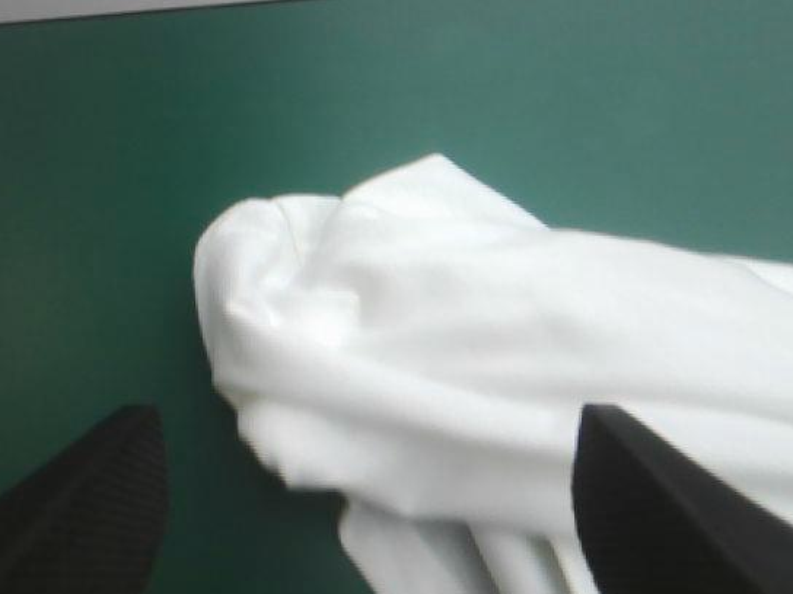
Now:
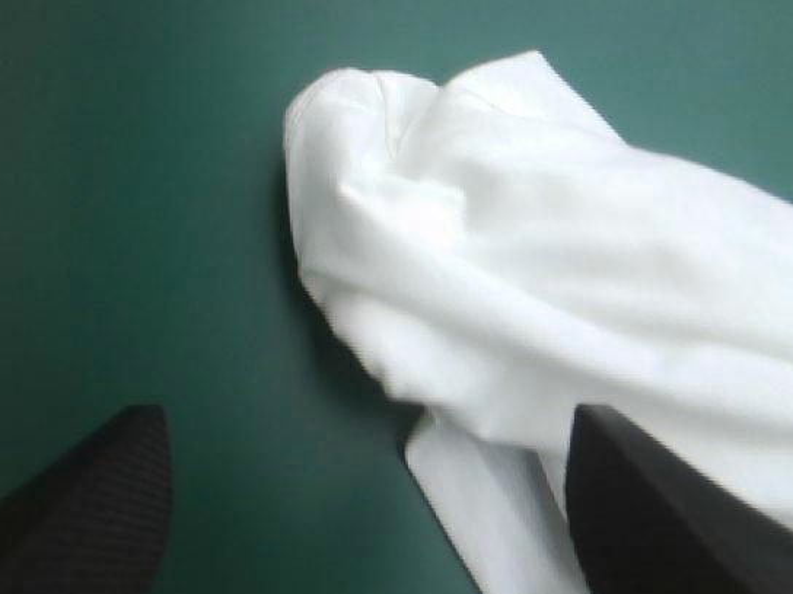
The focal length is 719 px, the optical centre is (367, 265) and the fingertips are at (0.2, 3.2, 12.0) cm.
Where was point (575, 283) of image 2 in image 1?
[466, 361]
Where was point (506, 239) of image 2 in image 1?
[396, 330]
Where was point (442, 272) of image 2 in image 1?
[329, 369]
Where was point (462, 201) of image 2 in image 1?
[355, 301]
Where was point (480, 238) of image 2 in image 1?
[371, 332]
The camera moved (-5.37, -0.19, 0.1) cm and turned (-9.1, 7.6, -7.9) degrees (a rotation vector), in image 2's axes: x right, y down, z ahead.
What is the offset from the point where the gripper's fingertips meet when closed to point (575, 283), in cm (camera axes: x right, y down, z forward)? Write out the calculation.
Same point in image 1: (466, 361)
Lens distortion: small
Corrected for the turn = (466, 361) rotated by (9.1, -7.6, 7.9) degrees = (364, 252)
Parallax in x = 364 - 575 = -211 px
Pixels from centre = 364 - 367 = -3 px
Depth = (focal length * move right - pixels from centre * move ahead) / parallax = (719 * (-5.37) - (-3) * 0.1) / (-211) = (-3861.03 - (-0.3)) / (-211) = -3860.73 / (-211) = 18.3 cm
Right of the camera = (x - centre x) * depth / focal length = (575 - 367) * 18.3 / 719 = 5.3 cm
Down from the camera = (y - centre y) * depth / focal length = (283 - 265) * 18.3 / 719 = 0.5 cm
Offset = (right, down, depth) - fingertips = (5.3, 0.5, 18.3) - (0.2, 3.2, 12.0) = (5.1, -2.7, 6.3) cm
Is that point where the fingertips would close? no
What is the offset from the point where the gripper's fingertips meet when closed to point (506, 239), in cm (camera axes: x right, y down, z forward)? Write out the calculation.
Same point in image 1: (396, 330)
Lens distortion: small
Corrected for the turn = (396, 330) rotated by (9.1, -7.6, 7.9) degrees = (299, 213)
Parallax in x = 299 - 506 = -207 px
Pixels from centre = 299 - 367 = -68 px
Depth = (focal length * move right - pixels from centre * move ahead) / parallax = (719 * (-5.37) - (-68) * 0.1) / (-207) = (-3861.03 - (-6.8)) / (-207) = -3854.23 / (-207) = 18.6 cm
Right of the camera = (x - centre x) * depth / focal length = (506 - 367) * 18.6 / 719 = 3.6 cm
Down from the camera = (y - centre y) * depth / focal length = (239 - 265) * 18.6 / 719 = -0.7 cm
Offset = (right, down, depth) - fingertips = (3.6, -0.7, 18.6) - (0.2, 3.2, 12.0) = (3.4, -3.9, 6.6) cm
Is that point where the fingertips would close? no
